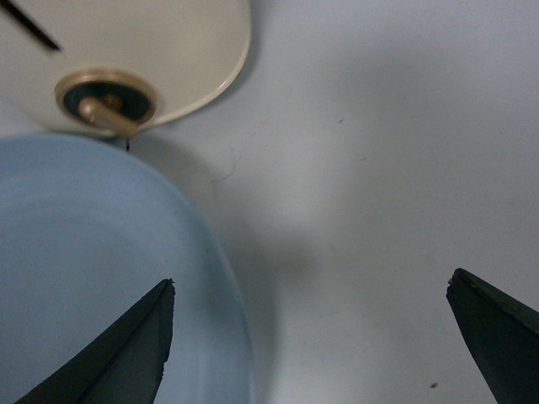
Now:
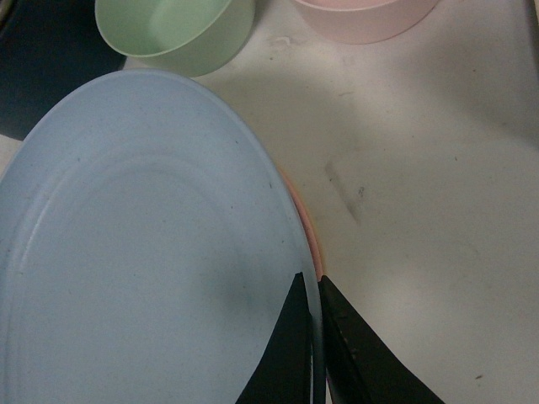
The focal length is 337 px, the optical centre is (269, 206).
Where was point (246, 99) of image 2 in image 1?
out of view
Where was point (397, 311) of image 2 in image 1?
out of view
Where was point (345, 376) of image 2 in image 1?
on the gripper
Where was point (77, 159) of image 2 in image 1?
out of view
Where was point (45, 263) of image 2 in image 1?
out of view
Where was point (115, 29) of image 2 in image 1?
out of view
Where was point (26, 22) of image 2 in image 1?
out of view
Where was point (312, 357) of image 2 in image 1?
on the gripper
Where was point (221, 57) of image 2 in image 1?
out of view
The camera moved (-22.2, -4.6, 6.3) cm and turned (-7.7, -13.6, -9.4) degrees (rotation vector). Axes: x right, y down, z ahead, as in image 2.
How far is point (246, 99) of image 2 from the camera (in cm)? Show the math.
Match in image 1: out of view, so can't triangulate
Depth: about 23.7 cm
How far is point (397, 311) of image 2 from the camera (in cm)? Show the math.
Match in image 1: out of view, so can't triangulate
Depth: about 17.9 cm
